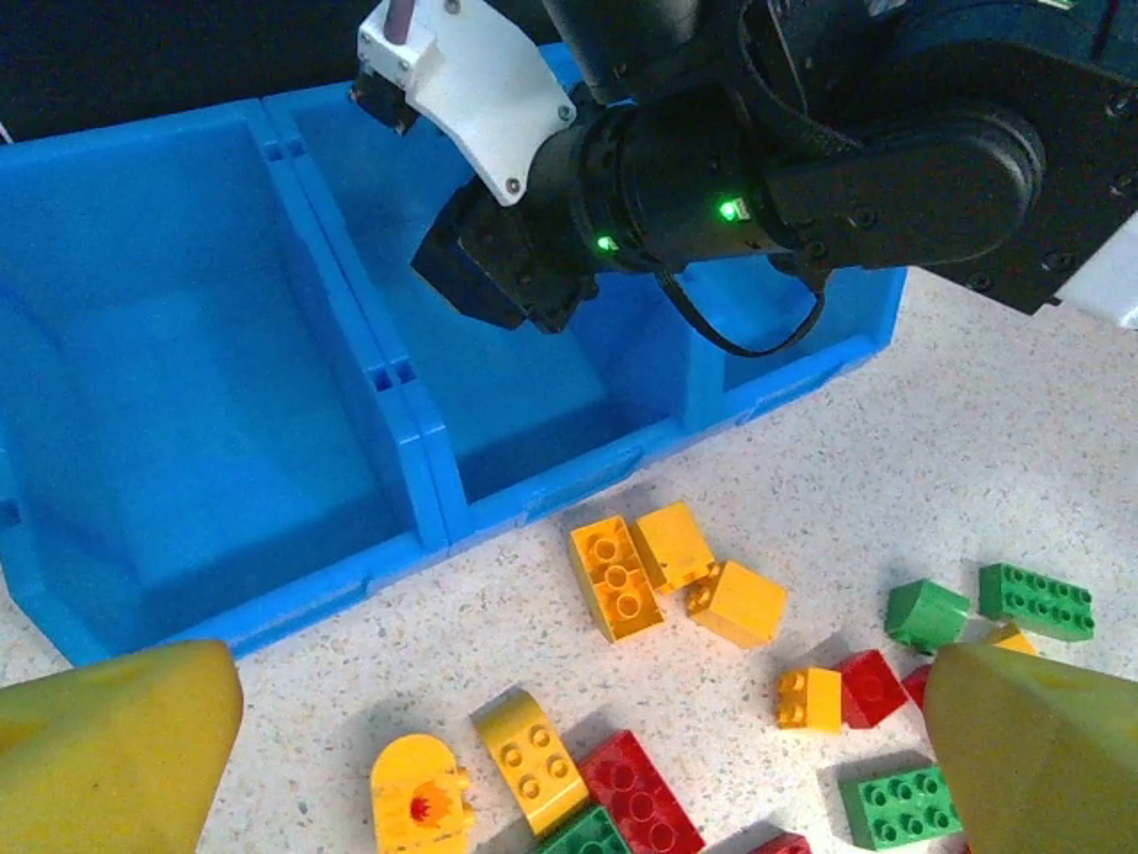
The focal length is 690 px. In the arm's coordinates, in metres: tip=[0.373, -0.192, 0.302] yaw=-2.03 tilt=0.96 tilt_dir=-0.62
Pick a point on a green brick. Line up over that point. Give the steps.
Green brick: at (1044, 605)
Spot straight below the gripper: (451, 746)
Gap right in the image ≈ 0.355 m
Gap up in the image ≈ 0.085 m
Image right, in the arm's axes = (cos(yaw), sin(yaw)) = (cos(-2.03), sin(-2.03)) = (-0.443, -0.896)
Image up, in the arm's axes = (-sin(yaw), cos(yaw)) = (0.896, -0.443)
Move = gap right · image right + gap up · image up = 0.355 · (-0.443, -0.896) + 0.085 · (0.896, -0.443) = (-0.081, -0.356) m
Goal = tip + move = (0.373, -0.192) + (-0.081, -0.356) = (0.292, -0.548) m
Distance to move = √((-0.081)² + (-0.356)²) = 0.365 m
Lined up already (within 0.02 m)? 0.365 ≥ 0.02, so no
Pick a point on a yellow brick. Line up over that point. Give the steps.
Yellow brick: at (733, 604)
Spot straight below the gripper: (451, 746)
Gap right in the image ≈ 0.144 m
Gap up in the image ≈ 0.074 m
Image right, in the arm's axes = (cos(yaw), sin(yaw)) = (cos(-2.03), sin(-2.03)) = (-0.443, -0.896)
Image up, in the arm's axes = (-sin(yaw), cos(yaw)) = (0.896, -0.443)
Move = gap right · image right + gap up · image up = 0.144 · (-0.443, -0.896) + 0.074 · (0.896, -0.443) = (0.003, -0.162) m
Goal = tip + move = (0.373, -0.192) + (0.003, -0.162) = (0.376, -0.354) m
Distance to move = √(0.003² + (-0.162)²) = 0.162 m
Lined up already (within 0.02 m)? 0.162 ≥ 0.02, so no
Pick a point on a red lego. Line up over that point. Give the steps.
Red lego: at (626, 783)
Spot straight below the gripper: (451, 746)
Gap right in the image ≈ 0.088 m
Gap up in the image ≈ -0.015 m
Image right, in the arm's axes = (cos(yaw), sin(yaw)) = (cos(-2.03), sin(-2.03)) = (-0.443, -0.896)
Image up, in the arm's axes = (-sin(yaw), cos(yaw)) = (0.896, -0.443)
Move = gap right · image right + gap up · image up = 0.088 · (-0.443, -0.896) + (-0.015) · (0.896, -0.443) = (-0.052, -0.072) m
Goal = tip + move = (0.373, -0.192) + (-0.052, -0.072) = (0.321, -0.264) m
Distance to move = √((-0.052)² + (-0.072)²) = 0.089 m
Lined up already (within 0.02 m)? 0.089 ≥ 0.02, so no
